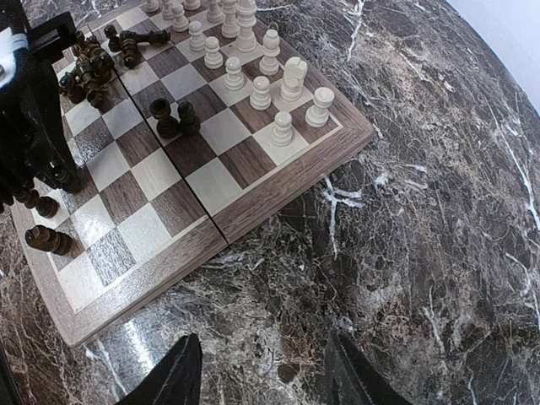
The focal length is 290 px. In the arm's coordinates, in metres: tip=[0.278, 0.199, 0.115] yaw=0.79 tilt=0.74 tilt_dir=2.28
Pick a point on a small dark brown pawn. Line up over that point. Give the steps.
Small dark brown pawn: at (42, 238)
Going straight down, the gripper lands at: (253, 319)
Offset right in the image ~ -0.137 m
Offset up in the image ~ 0.044 m
Image right, in the arm's axes = (cos(yaw), sin(yaw)) = (cos(0.79), sin(0.79)) = (0.704, 0.710)
Image up, in the arm's axes = (-sin(yaw), cos(yaw)) = (-0.710, 0.704)
Move = offset right * image right + offset up * image up = -0.137 * (0.704, 0.710) + 0.044 * (-0.710, 0.704) = (-0.128, -0.066) m
Target = tip + move = (0.278, 0.199) + (-0.128, -0.066) = (0.150, 0.133) m
Length of the move = sqrt((-0.128)**2 + (-0.066)**2) = 0.144 m
Lined up already (within 0.02 m)? 0.144 >= 0.02, so no
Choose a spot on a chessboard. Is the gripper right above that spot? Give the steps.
Chessboard: at (162, 204)
Going straight down, the gripper lands at: (253, 319)
Offset right in the image ~ -0.063 m
Offset up in the image ~ 0.076 m
Image right, in the arm's axes = (cos(yaw), sin(yaw)) = (cos(0.79), sin(0.79)) = (0.704, 0.710)
Image up, in the arm's axes = (-sin(yaw), cos(yaw)) = (-0.710, 0.704)
Move = offset right * image right + offset up * image up = -0.063 * (0.704, 0.710) + 0.076 * (-0.710, 0.704) = (-0.098, 0.009) m
Target = tip + move = (0.278, 0.199) + (-0.098, 0.009) = (0.180, 0.208) m
Length of the move = sqrt((-0.098)**2 + 0.009**2) = 0.098 m
Lined up (within 0.02 m)? 0.098 >= 0.02, so no
